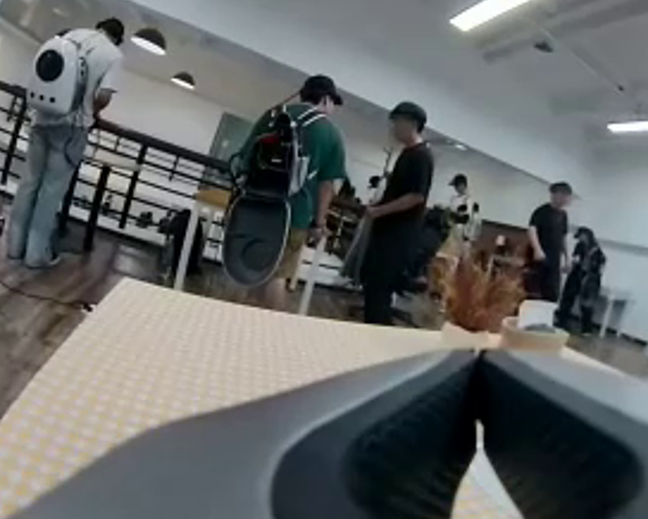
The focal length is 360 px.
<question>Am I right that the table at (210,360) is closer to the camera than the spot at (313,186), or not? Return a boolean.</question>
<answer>true</answer>
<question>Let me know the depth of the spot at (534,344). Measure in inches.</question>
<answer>31.0 in</answer>
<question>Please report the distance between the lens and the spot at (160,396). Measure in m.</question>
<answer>0.456 m</answer>
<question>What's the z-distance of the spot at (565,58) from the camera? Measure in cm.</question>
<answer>304.0 cm</answer>
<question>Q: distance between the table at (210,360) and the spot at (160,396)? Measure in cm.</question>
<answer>12.6 cm</answer>
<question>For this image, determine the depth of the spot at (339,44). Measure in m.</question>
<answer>3.420 m</answer>
